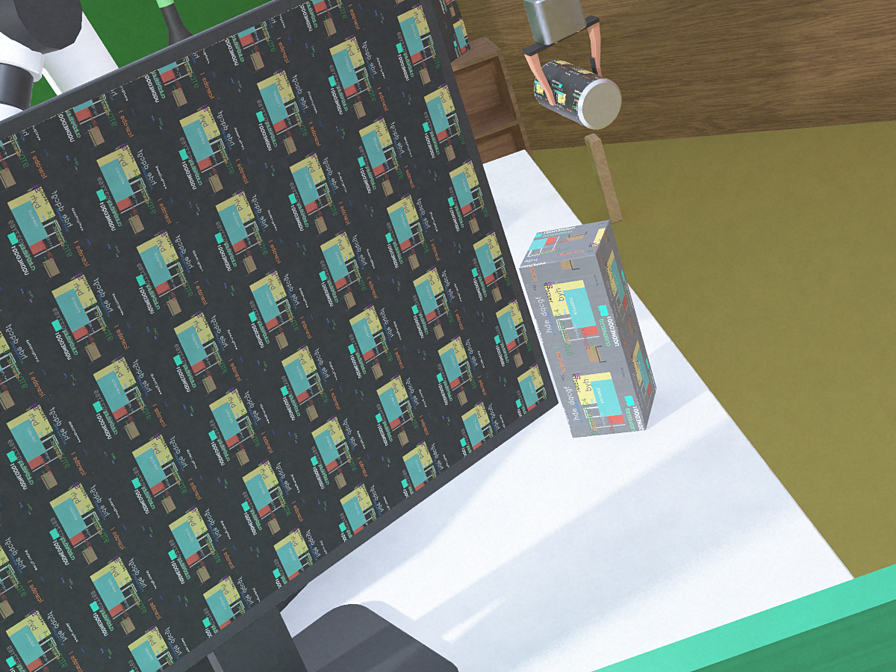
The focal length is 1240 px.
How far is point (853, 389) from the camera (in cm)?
234.4
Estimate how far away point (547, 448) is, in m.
1.152
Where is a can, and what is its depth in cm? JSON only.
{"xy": [580, 95], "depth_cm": 156.9}
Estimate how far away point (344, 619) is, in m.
1.000
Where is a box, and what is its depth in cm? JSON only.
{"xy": [589, 329], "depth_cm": 109.0}
